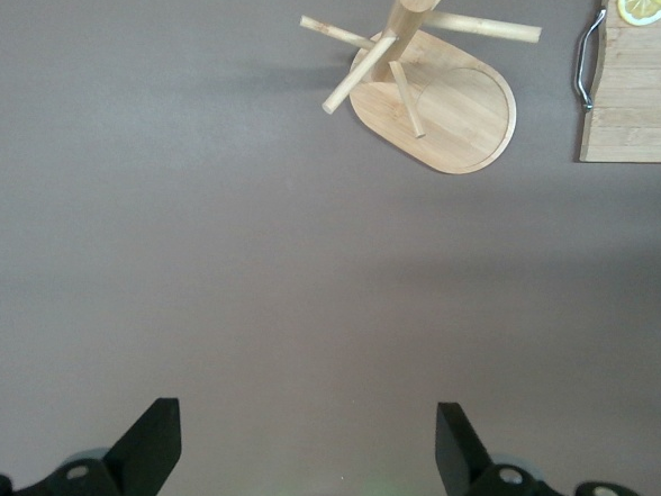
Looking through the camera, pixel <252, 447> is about sixty-seven centimetres away.
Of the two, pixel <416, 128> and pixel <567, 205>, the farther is pixel <567, 205>.
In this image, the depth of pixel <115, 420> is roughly sixty-six centimetres.
